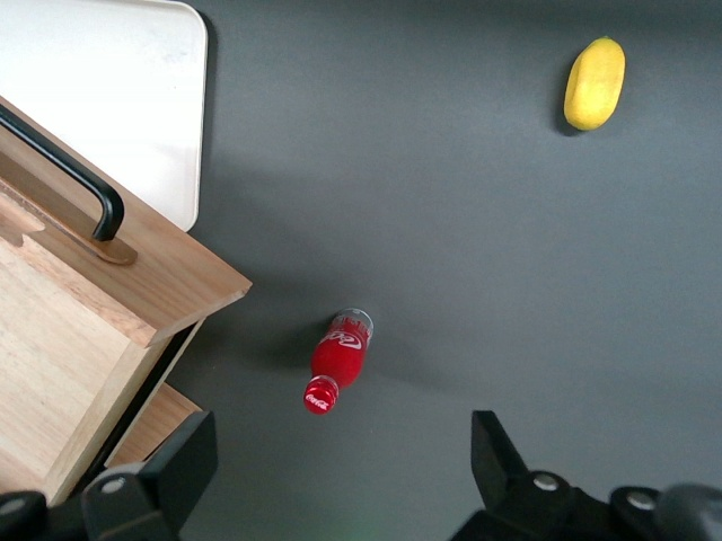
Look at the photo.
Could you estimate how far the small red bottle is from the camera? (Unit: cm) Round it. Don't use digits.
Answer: Forty-two centimetres
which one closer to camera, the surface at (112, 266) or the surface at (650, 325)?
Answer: The surface at (112, 266)
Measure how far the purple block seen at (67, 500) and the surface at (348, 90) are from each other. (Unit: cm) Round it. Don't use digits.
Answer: Purple block not visible
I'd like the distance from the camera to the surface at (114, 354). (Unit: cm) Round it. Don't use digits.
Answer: Thirty-six centimetres
